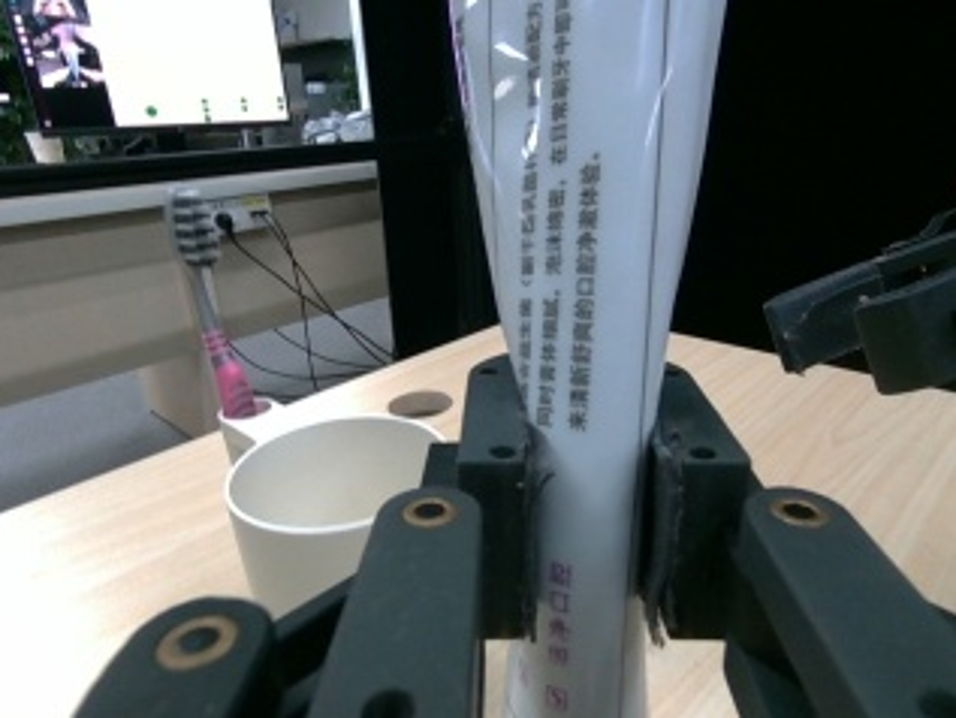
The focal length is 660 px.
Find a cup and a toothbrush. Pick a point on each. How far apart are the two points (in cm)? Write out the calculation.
Cup: at (312, 484), depth ≈ 24.8 cm
Toothbrush: at (194, 239), depth ≈ 23.4 cm
Offset across the image ≈ 9.8 cm
Depth offset = 24.8 − 23.4 = 1.4 cm
Straight-line distance = √(offset across the image² + depth offset²) = √(9.8² + 1.4²) = 9.9 cm
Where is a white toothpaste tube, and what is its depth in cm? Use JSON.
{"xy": [586, 70], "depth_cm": 6.3}
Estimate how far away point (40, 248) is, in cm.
105.3
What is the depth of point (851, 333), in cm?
20.3
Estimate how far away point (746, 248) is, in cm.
94.7
